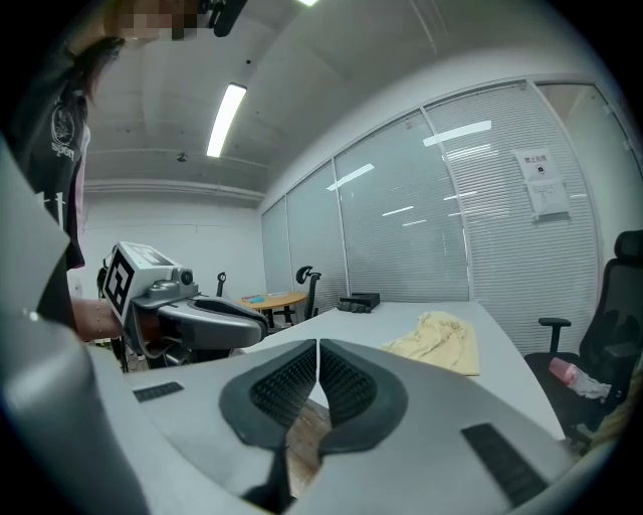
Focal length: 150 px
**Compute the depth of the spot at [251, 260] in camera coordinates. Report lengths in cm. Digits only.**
291.6

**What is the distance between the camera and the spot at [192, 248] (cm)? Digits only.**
229.4

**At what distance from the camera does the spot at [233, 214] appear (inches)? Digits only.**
111.7

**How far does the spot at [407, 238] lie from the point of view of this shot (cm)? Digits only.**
110.6

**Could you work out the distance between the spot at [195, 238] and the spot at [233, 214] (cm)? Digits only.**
90.7

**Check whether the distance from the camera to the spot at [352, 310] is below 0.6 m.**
no

